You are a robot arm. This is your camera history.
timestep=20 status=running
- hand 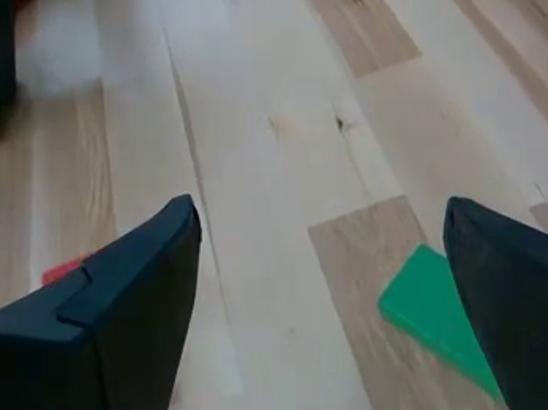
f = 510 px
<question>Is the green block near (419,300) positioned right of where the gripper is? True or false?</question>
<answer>true</answer>
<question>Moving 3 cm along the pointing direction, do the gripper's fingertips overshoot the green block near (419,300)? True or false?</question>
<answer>false</answer>
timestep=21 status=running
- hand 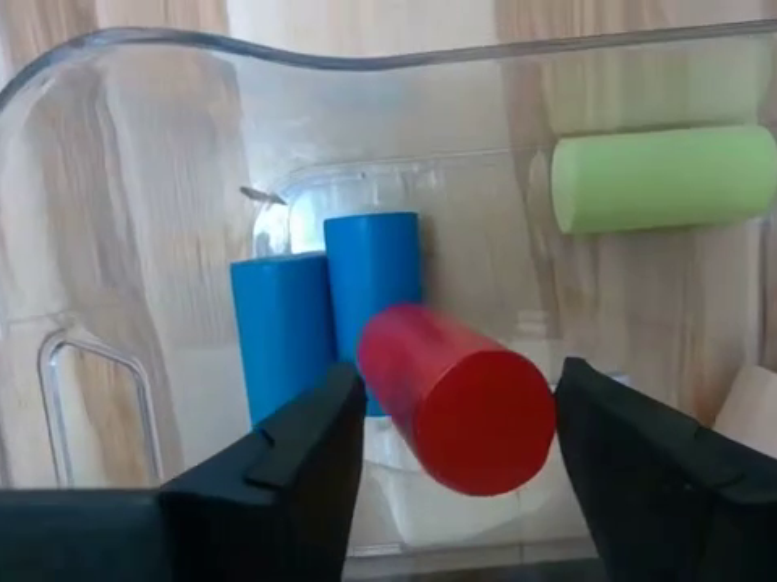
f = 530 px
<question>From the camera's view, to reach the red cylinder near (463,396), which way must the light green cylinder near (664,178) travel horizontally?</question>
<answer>left</answer>
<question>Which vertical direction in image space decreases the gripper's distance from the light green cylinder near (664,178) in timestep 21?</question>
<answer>up</answer>
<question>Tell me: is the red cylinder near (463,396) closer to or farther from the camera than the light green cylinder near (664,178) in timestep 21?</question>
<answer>closer</answer>
